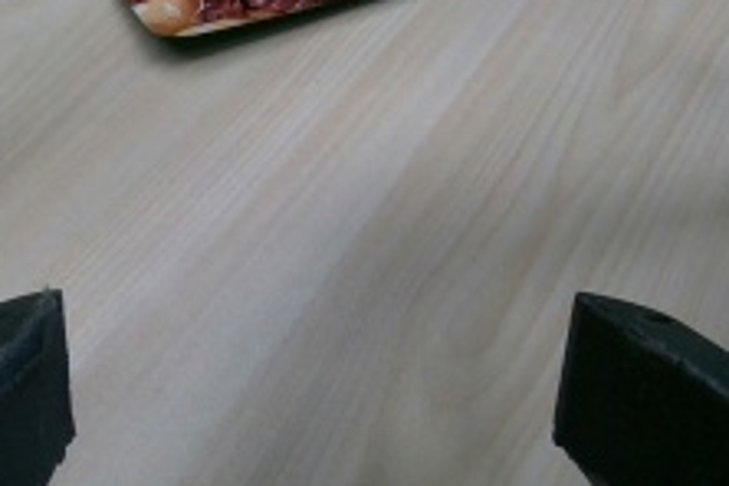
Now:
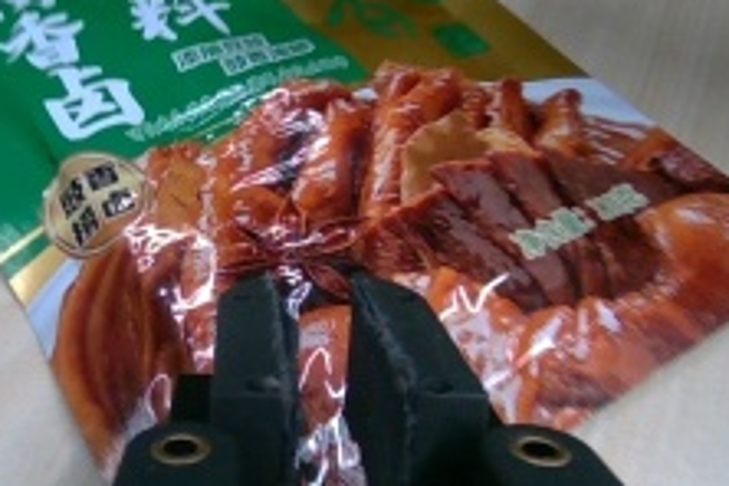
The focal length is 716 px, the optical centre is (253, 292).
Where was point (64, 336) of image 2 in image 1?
out of view
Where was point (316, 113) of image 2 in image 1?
out of view
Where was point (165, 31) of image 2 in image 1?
out of view
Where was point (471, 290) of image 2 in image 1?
out of view
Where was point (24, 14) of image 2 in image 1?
out of view
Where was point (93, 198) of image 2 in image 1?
out of view
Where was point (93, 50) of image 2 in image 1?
out of view
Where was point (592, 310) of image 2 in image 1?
out of view
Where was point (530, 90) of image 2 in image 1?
out of view
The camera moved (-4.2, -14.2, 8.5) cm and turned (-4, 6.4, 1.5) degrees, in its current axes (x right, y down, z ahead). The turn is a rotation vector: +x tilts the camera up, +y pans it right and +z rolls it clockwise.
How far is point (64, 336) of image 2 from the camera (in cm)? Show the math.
In image 1: out of view, so can't triangulate
Depth ≈ 14.5 cm
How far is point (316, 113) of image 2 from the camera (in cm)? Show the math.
In image 1: out of view, so can't triangulate
Depth ≈ 17.1 cm
